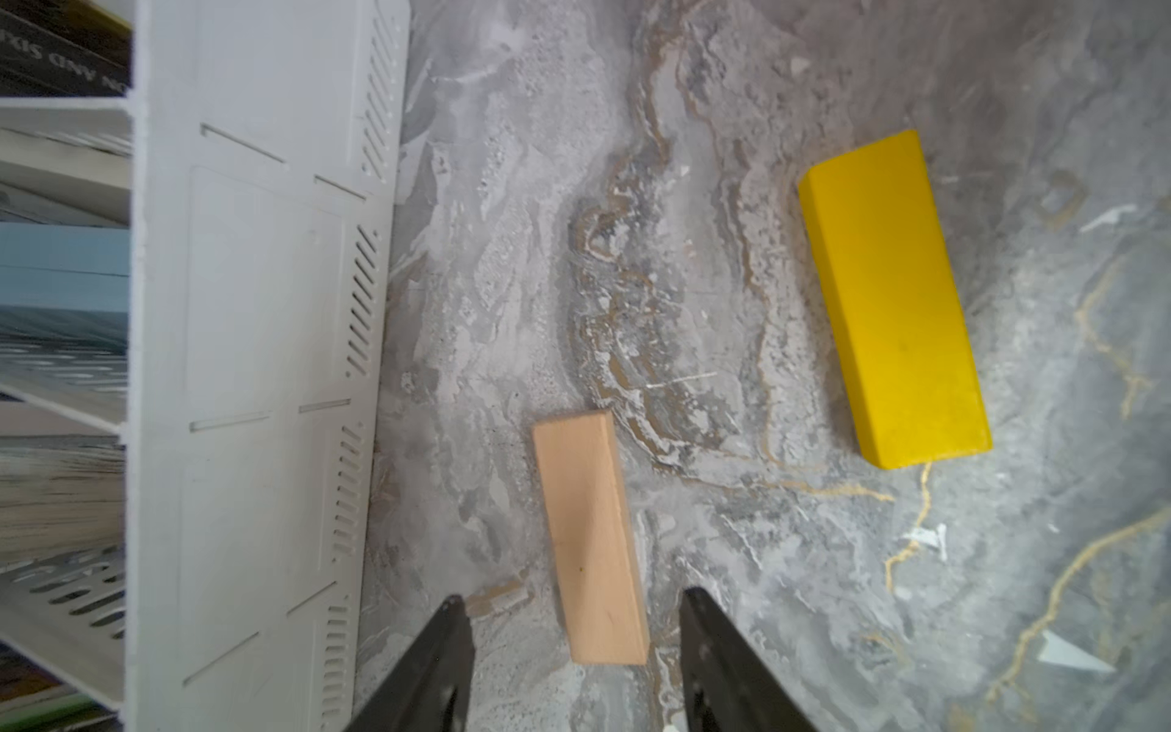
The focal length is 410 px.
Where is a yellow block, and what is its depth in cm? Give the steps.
Location: (872, 222)
Edge pixels: (855, 150), (931, 460)
Apparent span = sqrt((931 - 855)^2 + (460 - 150)^2) = 319 px
Actual span: about 9.1 cm
Distance = focal length * actual span / apparent span = 410 * 9.1 / 319 = 11.7 cm
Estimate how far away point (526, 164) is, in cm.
16.8
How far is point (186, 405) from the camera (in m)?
0.11
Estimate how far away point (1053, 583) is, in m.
0.13
